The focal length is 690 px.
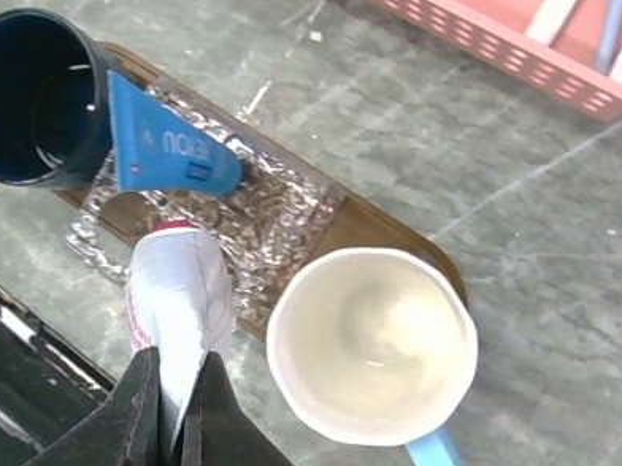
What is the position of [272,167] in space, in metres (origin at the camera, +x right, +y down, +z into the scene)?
(-0.019, -0.030, 0.323)

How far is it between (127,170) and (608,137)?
27.5cm

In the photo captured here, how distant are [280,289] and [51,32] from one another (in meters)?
0.185

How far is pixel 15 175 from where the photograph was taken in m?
0.346

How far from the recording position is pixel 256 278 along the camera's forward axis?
324 mm

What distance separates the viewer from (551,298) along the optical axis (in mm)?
410

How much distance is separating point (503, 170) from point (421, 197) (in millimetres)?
47

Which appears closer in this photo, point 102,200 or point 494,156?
point 102,200

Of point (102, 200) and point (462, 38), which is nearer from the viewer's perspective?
point (102, 200)

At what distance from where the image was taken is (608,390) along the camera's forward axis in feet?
1.326

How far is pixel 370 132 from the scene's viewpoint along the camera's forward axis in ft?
1.397

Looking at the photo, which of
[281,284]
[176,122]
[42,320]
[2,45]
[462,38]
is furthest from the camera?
[42,320]

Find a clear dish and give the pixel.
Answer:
[275, 224]

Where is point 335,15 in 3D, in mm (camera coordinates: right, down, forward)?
(13, -131, 430)

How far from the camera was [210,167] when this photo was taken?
0.332 metres

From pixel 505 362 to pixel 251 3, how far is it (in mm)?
264

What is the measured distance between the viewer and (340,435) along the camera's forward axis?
11.15 inches

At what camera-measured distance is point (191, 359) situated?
0.128 metres
